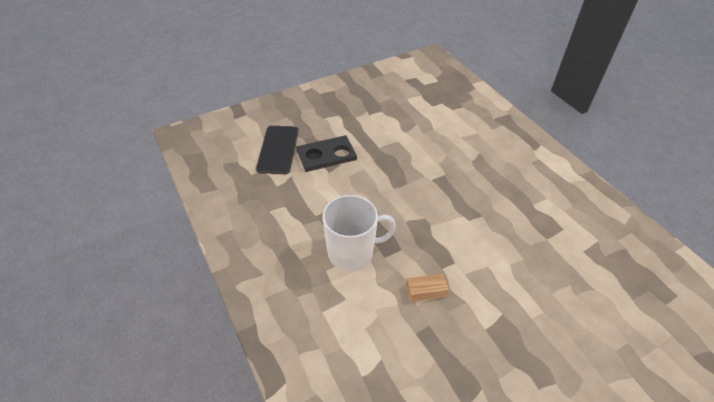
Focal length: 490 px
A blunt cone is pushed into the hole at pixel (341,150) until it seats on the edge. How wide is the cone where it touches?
0.037 m
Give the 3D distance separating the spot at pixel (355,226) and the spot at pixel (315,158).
0.237 m
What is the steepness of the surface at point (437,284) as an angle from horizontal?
0 deg
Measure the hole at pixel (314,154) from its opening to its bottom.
0.012 m
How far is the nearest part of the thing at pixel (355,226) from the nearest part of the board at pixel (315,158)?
0.191 m
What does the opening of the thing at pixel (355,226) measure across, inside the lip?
0.090 m
